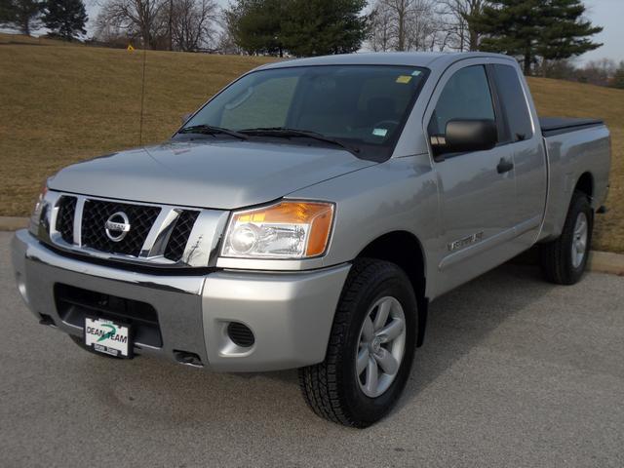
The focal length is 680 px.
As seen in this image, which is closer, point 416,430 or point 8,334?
point 416,430

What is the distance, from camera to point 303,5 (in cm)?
4719

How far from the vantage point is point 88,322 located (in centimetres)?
309

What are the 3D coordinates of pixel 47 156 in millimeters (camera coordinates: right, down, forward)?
(-5459, -1598, 14078)

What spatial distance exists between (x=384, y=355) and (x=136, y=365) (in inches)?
59.3

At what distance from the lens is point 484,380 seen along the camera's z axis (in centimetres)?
375

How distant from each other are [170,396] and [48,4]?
81645mm

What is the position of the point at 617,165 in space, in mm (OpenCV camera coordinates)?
(5603, -1260, 12516)

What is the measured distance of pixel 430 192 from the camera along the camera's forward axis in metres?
3.47

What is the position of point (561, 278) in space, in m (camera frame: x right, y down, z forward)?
(2.03, 0.36, 5.56)

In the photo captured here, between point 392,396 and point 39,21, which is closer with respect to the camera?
point 392,396

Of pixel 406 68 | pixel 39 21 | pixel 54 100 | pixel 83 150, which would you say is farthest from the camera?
pixel 39 21

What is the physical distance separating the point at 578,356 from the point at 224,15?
5906 cm

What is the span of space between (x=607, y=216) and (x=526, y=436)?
17.5ft

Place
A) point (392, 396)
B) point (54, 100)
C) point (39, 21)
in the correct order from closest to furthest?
point (392, 396) < point (54, 100) < point (39, 21)

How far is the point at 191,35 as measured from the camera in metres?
73.4

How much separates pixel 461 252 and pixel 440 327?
96 centimetres

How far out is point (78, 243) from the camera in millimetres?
3055

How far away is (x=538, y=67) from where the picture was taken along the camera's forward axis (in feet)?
187

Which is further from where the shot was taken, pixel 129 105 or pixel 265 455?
pixel 129 105

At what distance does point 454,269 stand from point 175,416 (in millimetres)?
1701

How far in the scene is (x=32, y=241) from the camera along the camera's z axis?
10.9 ft

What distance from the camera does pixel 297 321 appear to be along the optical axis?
2703 millimetres
